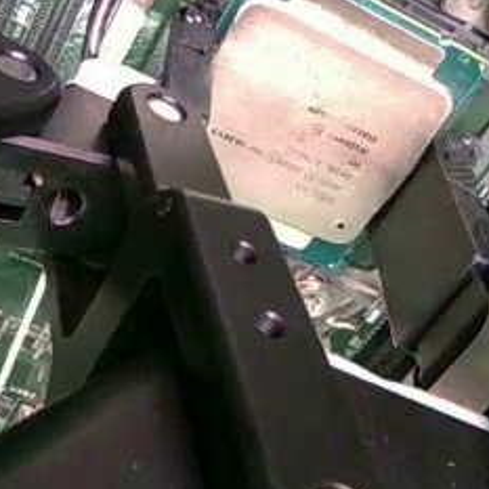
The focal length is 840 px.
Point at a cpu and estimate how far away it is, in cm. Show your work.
Position in the image: (328, 105)
Opposite edges: (217, 51), (419, 159)
Apparent size = sqrt((419 - 217)^2 + (159 - 51)^2) = 229 px
True size: about 4.1 cm
Depth = focal length * true size / apparent size = 840 * 4.1 / 229 = 15.0 cm
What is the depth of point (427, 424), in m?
0.089
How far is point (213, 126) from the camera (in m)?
0.147
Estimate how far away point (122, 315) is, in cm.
9.6
